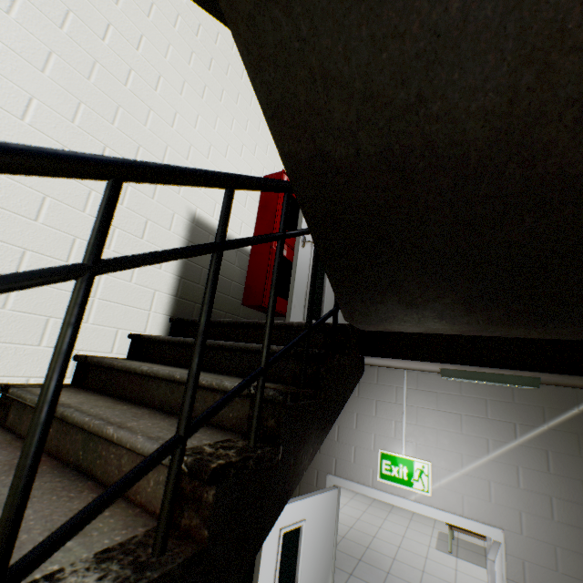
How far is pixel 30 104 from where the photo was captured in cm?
161

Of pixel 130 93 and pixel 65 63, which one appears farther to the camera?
pixel 130 93

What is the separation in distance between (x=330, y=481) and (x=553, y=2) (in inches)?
143

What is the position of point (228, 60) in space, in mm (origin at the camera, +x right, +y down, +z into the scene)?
(-653, -2383, 3008)

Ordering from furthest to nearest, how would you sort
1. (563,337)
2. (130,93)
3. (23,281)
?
(130,93), (563,337), (23,281)

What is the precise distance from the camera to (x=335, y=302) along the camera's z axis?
158 centimetres

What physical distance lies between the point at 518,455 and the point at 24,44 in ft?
14.5

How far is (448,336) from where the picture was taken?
5.04ft

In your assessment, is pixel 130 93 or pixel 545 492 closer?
pixel 130 93

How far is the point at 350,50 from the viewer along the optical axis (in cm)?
75

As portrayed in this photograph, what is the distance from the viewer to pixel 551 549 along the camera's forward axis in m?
2.21

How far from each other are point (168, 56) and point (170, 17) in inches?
13.8

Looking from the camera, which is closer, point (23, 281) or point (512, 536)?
point (23, 281)

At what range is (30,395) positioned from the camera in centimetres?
129

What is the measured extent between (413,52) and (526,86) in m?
0.27

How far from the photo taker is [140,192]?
85.0 inches

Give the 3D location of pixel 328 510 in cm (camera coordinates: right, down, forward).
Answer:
(37, 217, 289)

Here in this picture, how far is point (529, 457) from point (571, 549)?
61 cm

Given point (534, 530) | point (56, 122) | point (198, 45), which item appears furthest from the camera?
point (198, 45)

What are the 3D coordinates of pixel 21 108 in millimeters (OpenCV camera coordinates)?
(-1465, -991, 1581)

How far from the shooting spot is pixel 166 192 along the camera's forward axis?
7.69 feet

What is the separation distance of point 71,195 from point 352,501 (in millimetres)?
9031

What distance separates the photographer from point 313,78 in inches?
32.2
